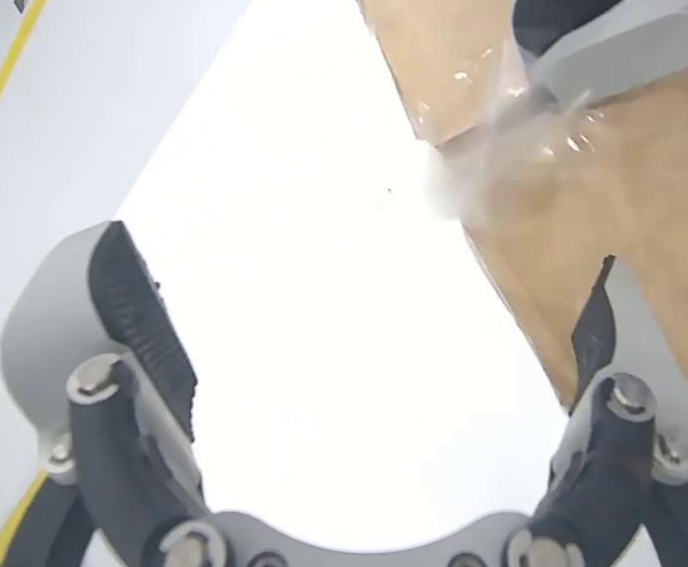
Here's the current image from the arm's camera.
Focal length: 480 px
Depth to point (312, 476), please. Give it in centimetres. 49.1 centimetres
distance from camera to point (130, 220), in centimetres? 62.4 centimetres
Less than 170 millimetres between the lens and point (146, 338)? yes
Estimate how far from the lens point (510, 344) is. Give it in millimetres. 383 millimetres
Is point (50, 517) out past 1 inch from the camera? yes
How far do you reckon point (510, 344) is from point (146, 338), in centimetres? 33.2 centimetres
